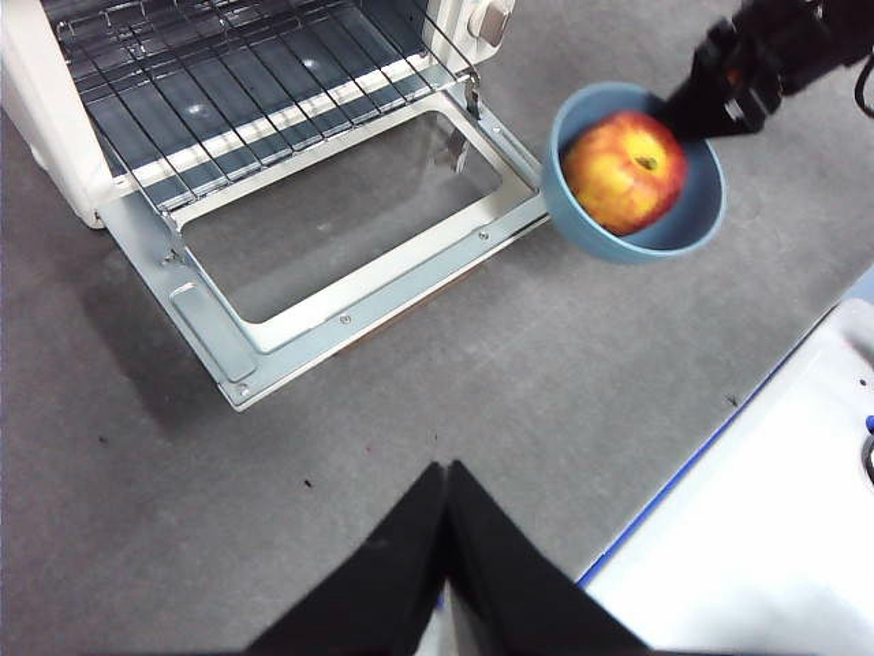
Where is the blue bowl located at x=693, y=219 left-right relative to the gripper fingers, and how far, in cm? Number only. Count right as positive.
+17.3
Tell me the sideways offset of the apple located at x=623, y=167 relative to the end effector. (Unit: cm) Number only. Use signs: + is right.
+11.5
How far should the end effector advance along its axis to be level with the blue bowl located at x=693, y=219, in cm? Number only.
33.6
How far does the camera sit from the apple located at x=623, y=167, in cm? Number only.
41.2
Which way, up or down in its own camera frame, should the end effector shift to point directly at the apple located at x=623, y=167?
up
